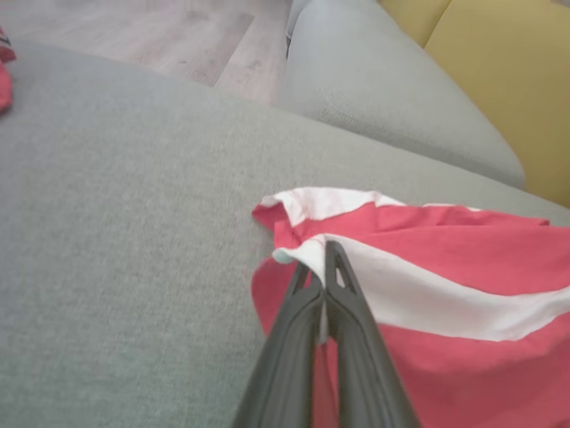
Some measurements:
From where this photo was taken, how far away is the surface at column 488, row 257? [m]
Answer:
about 0.17 metres
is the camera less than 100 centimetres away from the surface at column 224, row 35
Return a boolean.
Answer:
false
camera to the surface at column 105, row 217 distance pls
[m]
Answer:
about 0.19 metres
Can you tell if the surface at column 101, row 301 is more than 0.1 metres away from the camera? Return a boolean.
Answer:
true
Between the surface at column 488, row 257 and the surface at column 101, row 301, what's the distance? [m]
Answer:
about 0.23 metres
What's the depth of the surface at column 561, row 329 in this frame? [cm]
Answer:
about 13 centimetres
